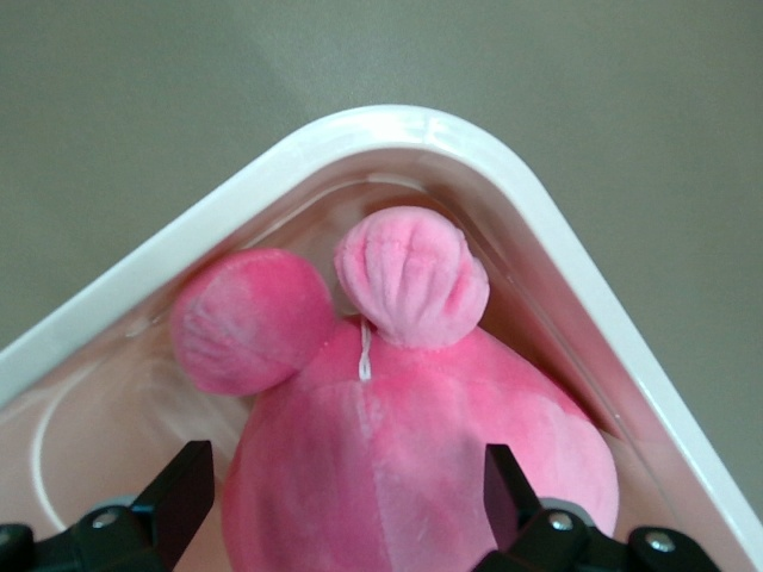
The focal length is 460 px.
jaw alignment to the toy (millimetres; use signs: + is left and up): (-1, -3)
fingertip-to-box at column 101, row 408 distance (millimetres): 145
the toy distance from lens (millimetres): 157
